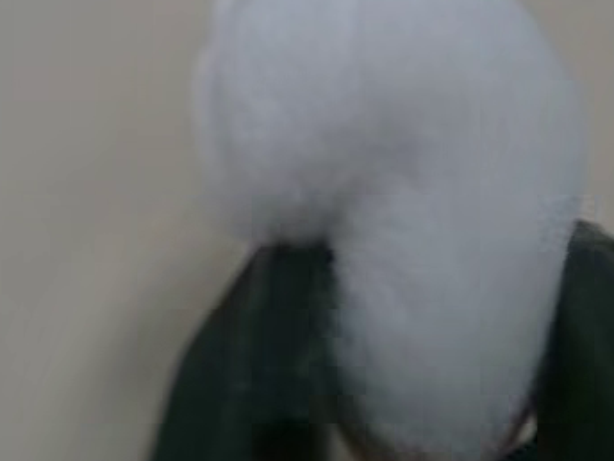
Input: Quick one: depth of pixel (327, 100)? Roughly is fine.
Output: Pixel (327, 100) sits about 7 centimeters away.
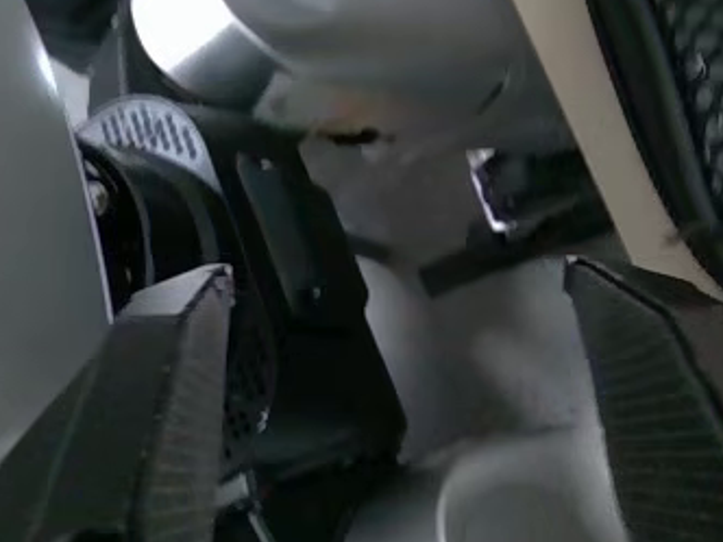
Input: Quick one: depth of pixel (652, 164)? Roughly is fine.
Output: Pixel (652, 164) sits about 16 centimeters away.
